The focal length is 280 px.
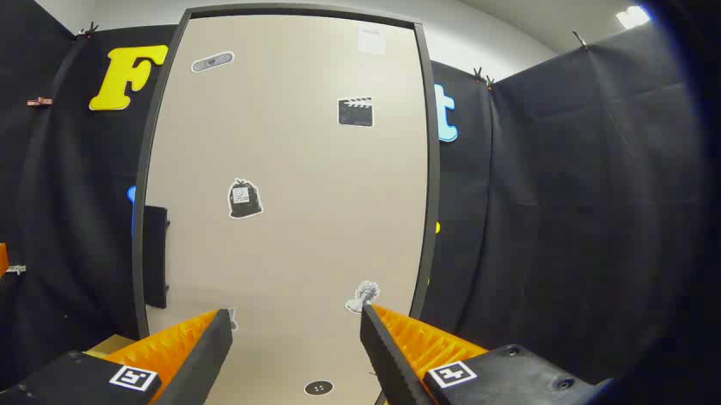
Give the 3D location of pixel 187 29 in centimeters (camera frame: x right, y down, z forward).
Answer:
(-22.2, -27.4, 25.7)

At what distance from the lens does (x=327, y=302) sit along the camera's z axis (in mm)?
293

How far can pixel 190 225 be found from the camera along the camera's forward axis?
259 mm

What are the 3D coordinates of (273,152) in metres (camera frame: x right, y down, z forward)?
(-0.091, -0.060, 0.279)

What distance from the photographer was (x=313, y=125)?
288mm

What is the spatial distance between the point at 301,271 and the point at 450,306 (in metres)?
0.946

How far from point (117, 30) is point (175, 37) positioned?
73.3 cm

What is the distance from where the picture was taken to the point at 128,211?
0.604 meters

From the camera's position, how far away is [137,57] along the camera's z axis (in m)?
0.543

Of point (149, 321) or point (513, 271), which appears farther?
point (513, 271)

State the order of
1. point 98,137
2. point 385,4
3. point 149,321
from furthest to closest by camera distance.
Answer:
point 385,4
point 98,137
point 149,321

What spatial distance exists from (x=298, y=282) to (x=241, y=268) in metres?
0.064

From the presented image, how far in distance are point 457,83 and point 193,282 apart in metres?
1.214

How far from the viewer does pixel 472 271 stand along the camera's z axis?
1043mm

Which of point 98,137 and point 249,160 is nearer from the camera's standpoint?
point 249,160

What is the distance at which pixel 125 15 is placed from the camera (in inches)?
23.17

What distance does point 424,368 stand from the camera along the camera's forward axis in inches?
3.27

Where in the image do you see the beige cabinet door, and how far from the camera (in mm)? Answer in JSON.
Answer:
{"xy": [289, 212], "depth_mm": 283}
